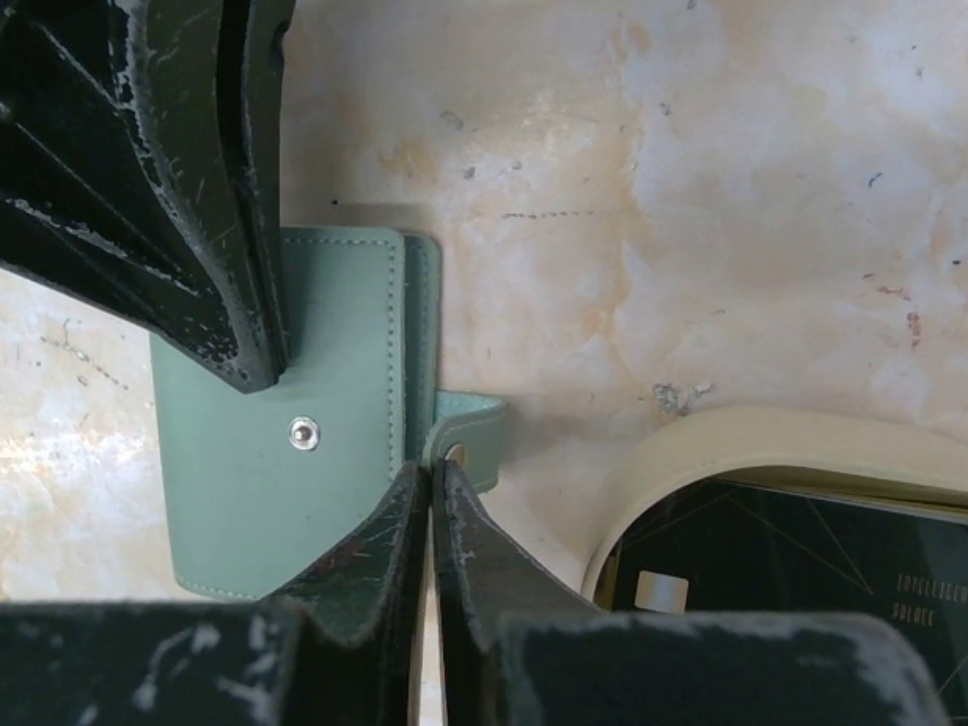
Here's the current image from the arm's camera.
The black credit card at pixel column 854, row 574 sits nine centimetres from the gripper's fingertips.
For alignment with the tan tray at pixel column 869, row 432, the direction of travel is right.
